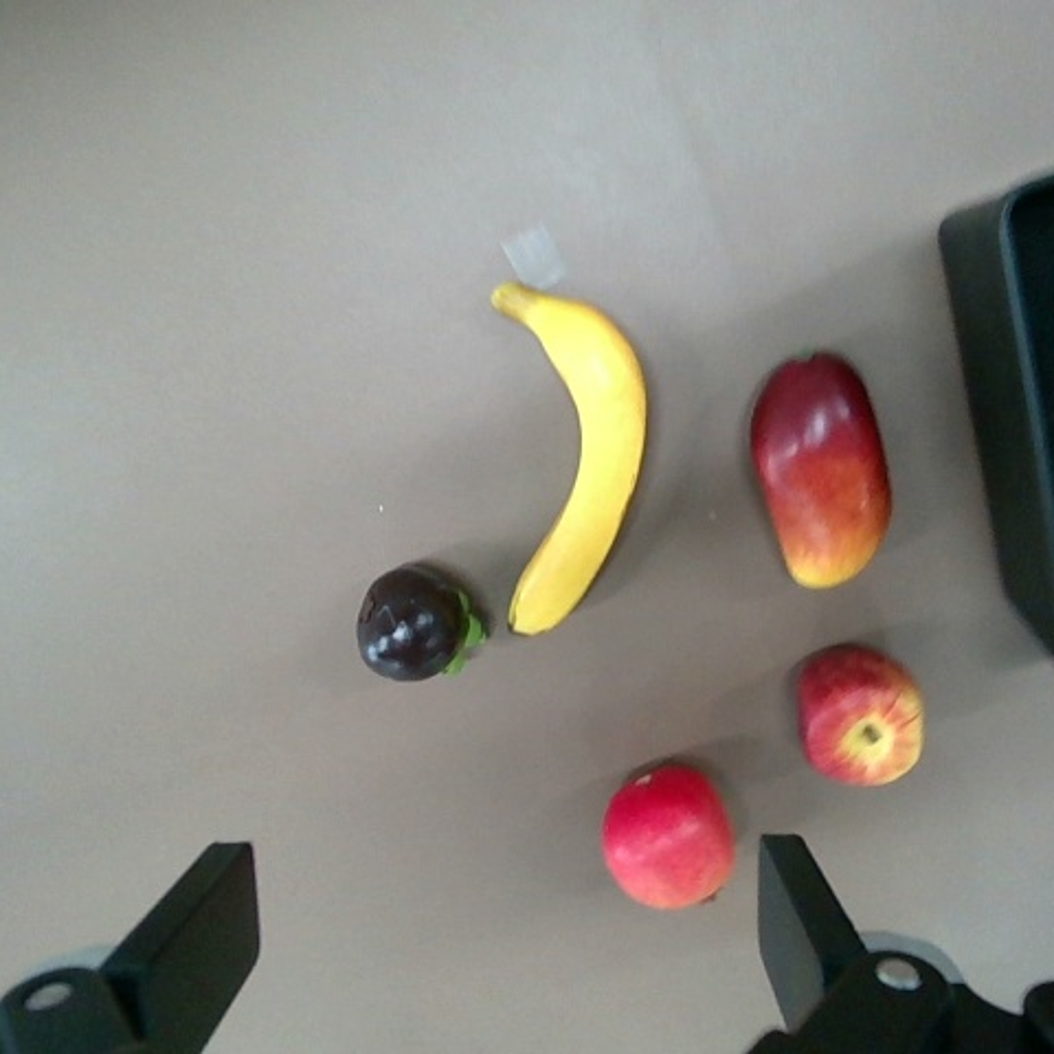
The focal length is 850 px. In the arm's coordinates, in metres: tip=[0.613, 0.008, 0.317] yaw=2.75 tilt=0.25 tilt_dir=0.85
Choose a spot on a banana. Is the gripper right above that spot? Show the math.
Banana: pixel (591, 356)
Where the gripper would land: (591, 476)
Error right in the image ≈ 0.001 m
Error up in the image ≈ 0.061 m
Image right, in the arm's axes = (cos(yaw), sin(yaw)) = (cos(2.75), sin(2.75)) = (-0.924, 0.382)
Image up, in the arm's axes = (-sin(yaw), cos(yaw)) = (-0.382, -0.924)
Move = error right * image right + error up * image up = 0.001 * (-0.924, 0.382) + 0.061 * (-0.382, -0.924) = (-0.024, -0.056) m
Goal = tip + move = (0.613, 0.008) + (-0.024, -0.056) = (0.589, -0.048) m
Length of the move = sqrt((-0.024)^2 + (-0.056)^2) = 0.061 m
Lined up (within 0.02 m)? 0.061 >= 0.02, so no
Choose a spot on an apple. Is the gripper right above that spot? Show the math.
Apple: pixel (855, 697)
Where the gripper would land: (591, 476)
Error right in the image ≈ 0.138 m
Error up in the image ≈ -0.113 m
Image right, in the arm's axes = (cos(yaw), sin(yaw)) = (cos(2.75), sin(2.75)) = (-0.924, 0.382)
Image up, in the arm's axes = (-sin(yaw), cos(yaw)) = (-0.382, -0.924)
Move = error right * image right + error up * image up = 0.138 * (-0.924, 0.382) + (-0.113) * (-0.382, -0.924) = (-0.084, 0.157) m
Goal = tip + move = (0.613, 0.008) + (-0.084, 0.157) = (0.529, 0.165) m
Length of the move = sqrt((-0.084)^2 + 0.157^2) = 0.178 m
Lined up (within 0.02 m)? 0.178 >= 0.02, so no
